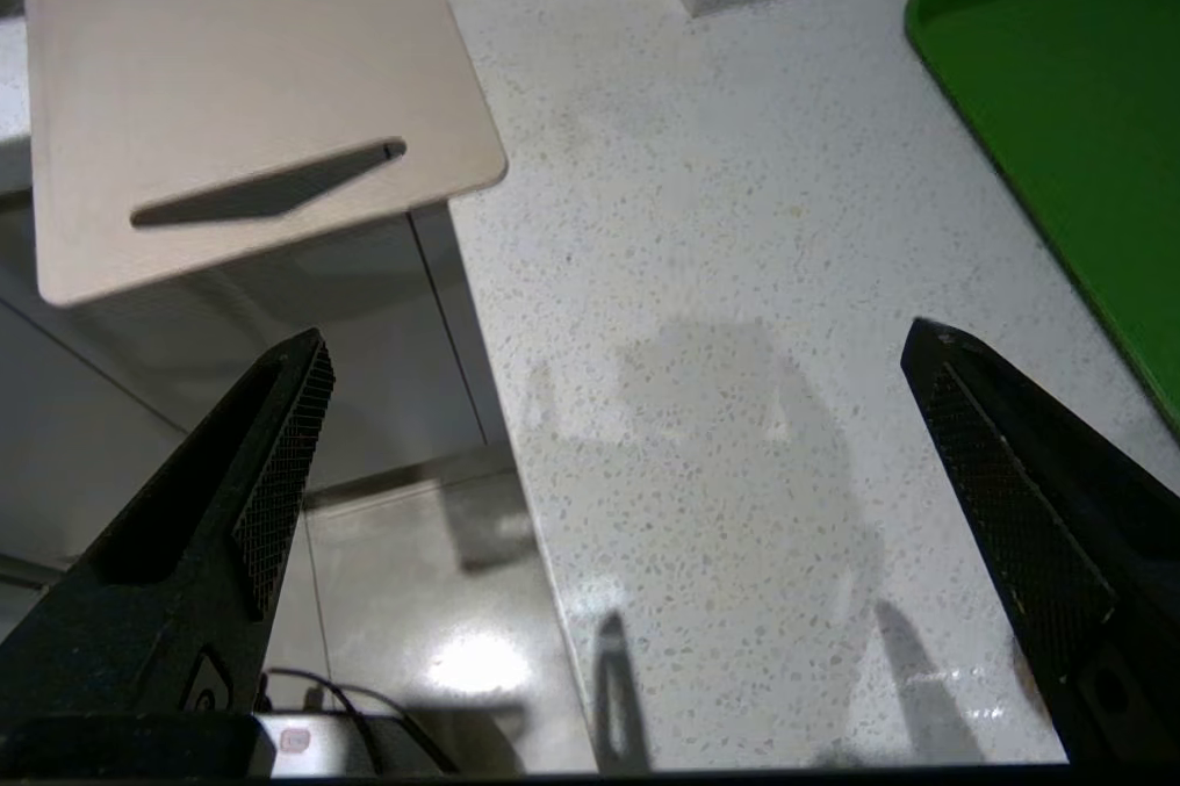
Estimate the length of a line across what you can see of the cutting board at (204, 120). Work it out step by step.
Physical size ≈ 25.8 cm
Endpoints: (33, 128), (487, 109)
Size in pixels = √((487 − 33)² + (128 − 109)²) = 454 px
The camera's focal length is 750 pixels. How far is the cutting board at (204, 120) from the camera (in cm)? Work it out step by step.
Distance from the camera = focal length × physical size ÷ size in pixels = 750 × 25.8 ÷ 454 = 42.6 cm
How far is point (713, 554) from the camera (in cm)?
31.8
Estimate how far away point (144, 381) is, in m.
0.690
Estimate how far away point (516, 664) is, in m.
1.063
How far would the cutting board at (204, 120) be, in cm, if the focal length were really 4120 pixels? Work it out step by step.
Distance from the camera = focal length × physical size ÷ size in pixels = 4120 × 25.8 ÷ 454 = 234.1 cm
